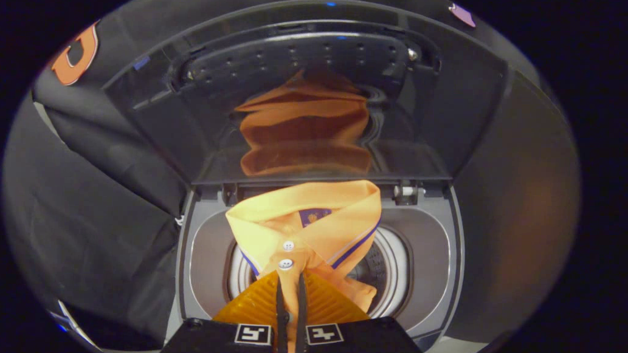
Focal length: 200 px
What's the camera depth reading for the point at column 168, row 254? A rough figure will do. Spell it out. eighty-four centimetres
Order the point at column 149, row 298 and the grey top-loading washing machine located at column 433, row 239 by distance to the camera: which is closest? the grey top-loading washing machine located at column 433, row 239
Compute the norm of the vector from the grey top-loading washing machine located at column 433, row 239 to the point at column 435, row 159. A rough figure will do. Spell it out. eleven centimetres
Check whether the point at column 385, row 298 lies at a greater depth than the point at column 314, row 294. yes
The point at column 398, row 255 or the point at column 435, row 159, farther from camera? the point at column 398, row 255
Quick one: depth of the point at column 189, row 136? A rough figure will do. Spell it out. fifteen centimetres
Determine the distance from the point at column 314, row 294 to the point at column 385, row 298. A rough figure will do. Spell it out. fourteen centimetres
